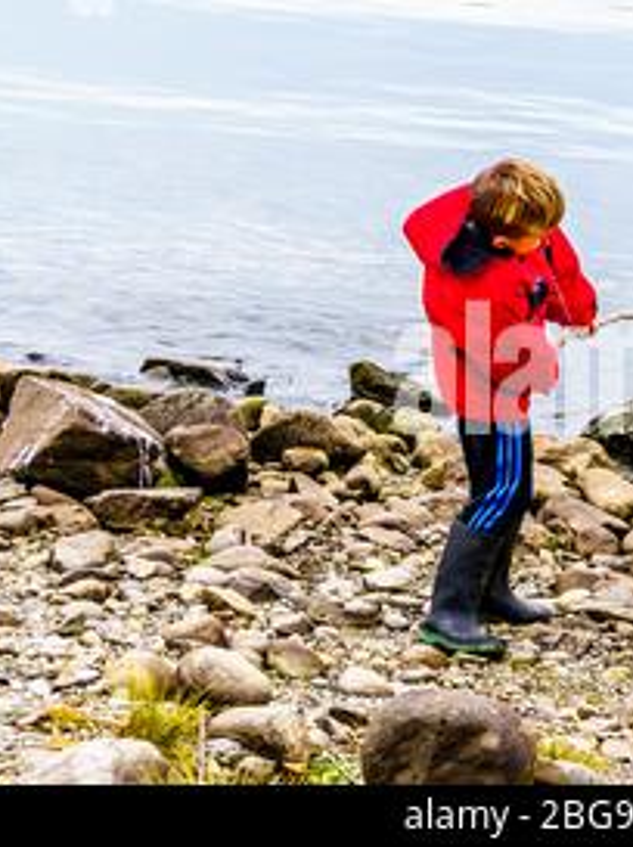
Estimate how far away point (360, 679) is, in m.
6.77
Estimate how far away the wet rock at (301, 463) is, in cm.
1075.4
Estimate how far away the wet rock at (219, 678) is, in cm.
629.3
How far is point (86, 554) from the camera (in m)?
8.05
